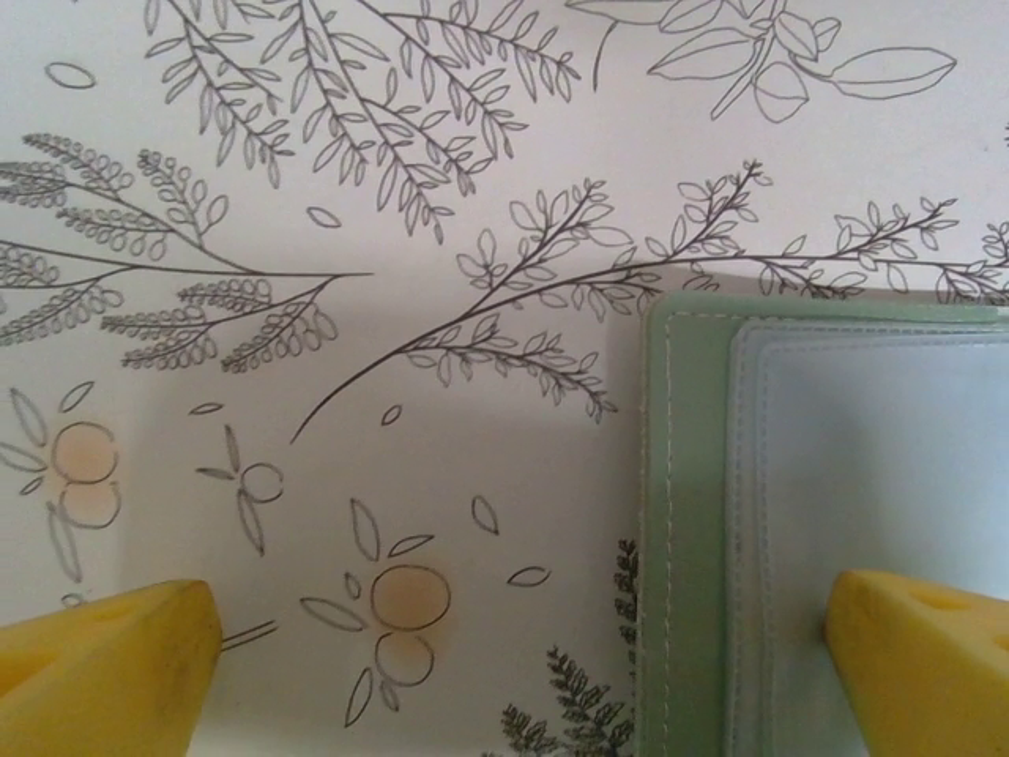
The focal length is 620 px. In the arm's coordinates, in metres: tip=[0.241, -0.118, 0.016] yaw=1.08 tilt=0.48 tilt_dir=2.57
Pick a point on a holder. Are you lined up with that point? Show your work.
Holder: pixel (686, 522)
Where the gripper would land: (520, 591)
Gap right in the picture ~ 0.026 m
Gap up in the picture ~ 0.011 m
Picture right, in the arm's axes = (cos(yaw), sin(yaw)) = (cos(1.08), sin(1.08)) = (0.471, 0.882)
Picture up, in the arm's axes = (-sin(yaw), cos(yaw)) = (-0.882, 0.471)
Move = gap right * picture right + gap up * picture up = 0.026 * (0.471, 0.882) + 0.011 * (-0.882, 0.471) = (0.003, 0.028) m
Goal = tip + move = (0.241, -0.118) + (0.003, 0.028) = (0.244, -0.090) m
Distance to move = sqrt(0.003**2 + 0.028**2) = 0.028 m
Lined up (within 0.02 m)? 0.028 >= 0.02, so no
